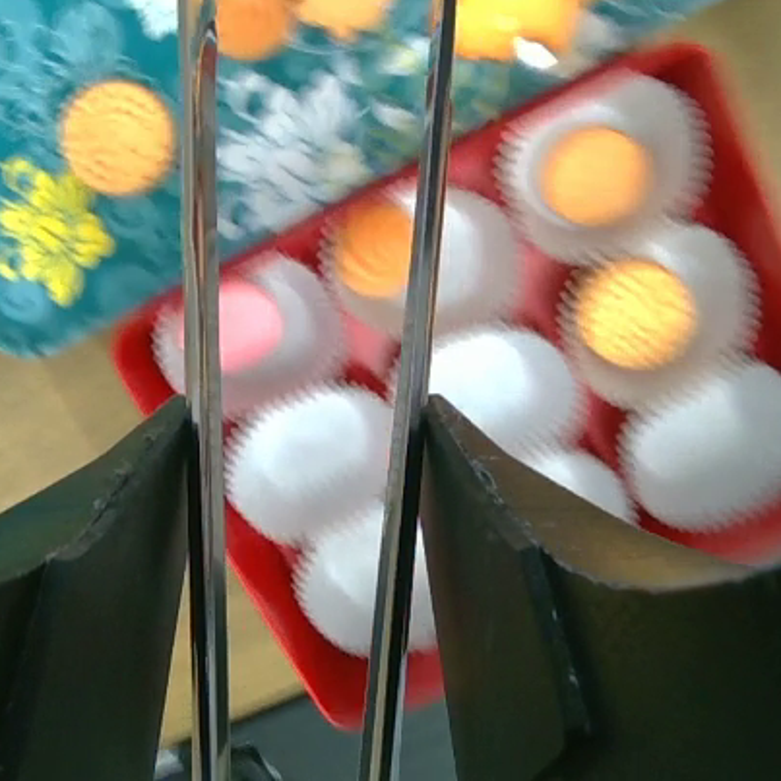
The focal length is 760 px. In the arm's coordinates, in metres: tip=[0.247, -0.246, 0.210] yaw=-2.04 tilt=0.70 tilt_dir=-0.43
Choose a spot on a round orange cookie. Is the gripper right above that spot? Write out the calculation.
Round orange cookie: at (117, 126)
Where the gripper would land: (322, 288)
Gap right in the image ~ -0.087 m
Gap up in the image ~ 0.067 m
Image right, in the arm's axes = (cos(yaw), sin(yaw)) = (cos(-2.04), sin(-2.04)) = (-0.452, -0.892)
Image up, in the arm's axes = (-sin(yaw), cos(yaw)) = (0.892, -0.452)
Move = gap right * image right + gap up * image up = -0.087 * (-0.452, -0.892) + 0.067 * (0.892, -0.452) = (0.099, 0.047) m
Goal = tip + move = (0.247, -0.246) + (0.099, 0.047) = (0.346, -0.199) m
Length of the move = sqrt(0.099**2 + 0.047**2) = 0.110 m
Lined up (within 0.02 m)? 0.110 >= 0.02, so no
